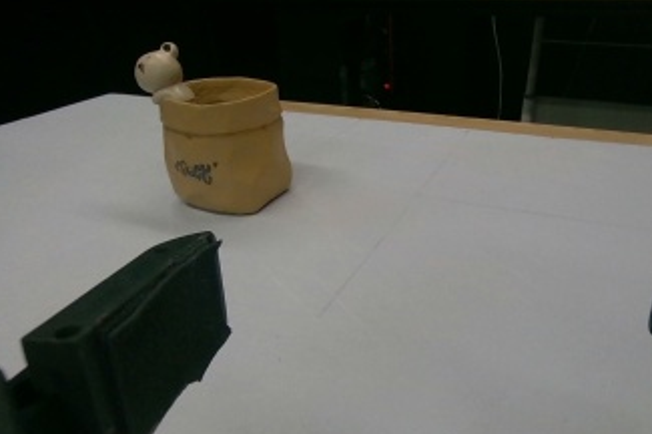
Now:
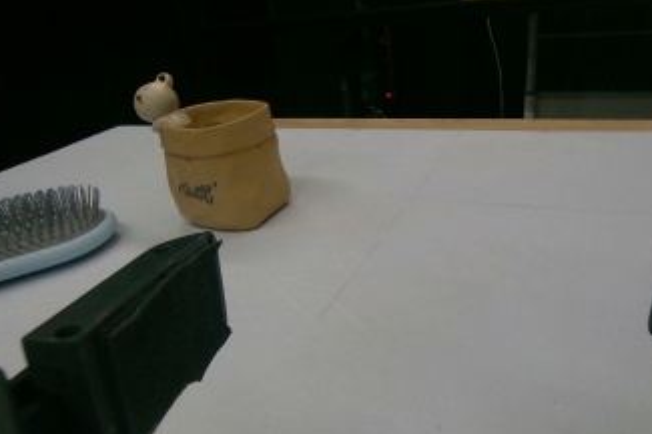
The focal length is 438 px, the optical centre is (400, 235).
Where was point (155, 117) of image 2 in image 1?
[157, 88]
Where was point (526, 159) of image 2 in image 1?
[534, 164]
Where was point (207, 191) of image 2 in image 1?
[206, 171]
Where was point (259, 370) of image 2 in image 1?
[256, 365]
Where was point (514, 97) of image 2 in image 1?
[513, 99]
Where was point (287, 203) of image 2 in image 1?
[288, 190]
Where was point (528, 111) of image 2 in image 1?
[526, 114]
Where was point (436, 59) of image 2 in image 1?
[438, 54]
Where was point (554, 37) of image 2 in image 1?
[558, 42]
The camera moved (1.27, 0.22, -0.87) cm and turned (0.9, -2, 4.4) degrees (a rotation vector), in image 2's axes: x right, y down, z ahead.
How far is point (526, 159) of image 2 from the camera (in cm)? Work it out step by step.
Same point in image 1: (534, 164)
Lens distortion: small
Without the rotation = (534, 164) rotated by (-0.9, 2, -4.4) degrees = (545, 160)
Parallax in x = 545 - 526 = 19 px
Pixels from centre = 545 - 400 = 145 px
Depth = (focal length * move right - pixels from centre * move ahead) / parallax = (438 * 1.27 - 145 * (-0.87)) / 19 = (556.26 - (-126.15)) / 19 = 682.41 / 19 = 35.9 cm
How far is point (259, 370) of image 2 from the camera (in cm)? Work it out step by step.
Same point in image 1: (256, 365)
Lens distortion: small
Without the rotation = (256, 365) rotated by (-0.9, 2, -4.4) degrees = (283, 381)
Parallax in x = 283 - 259 = 24 px
Pixels from centre = 283 - 400 = -117 px
Depth = (focal length * move right - pixels from centre * move ahead) / parallax = (438 * 1.27 - (-117) * (-0.87)) / 24 = (556.26 - 101.79) / 24 = 454.47 / 24 = 18.9 cm
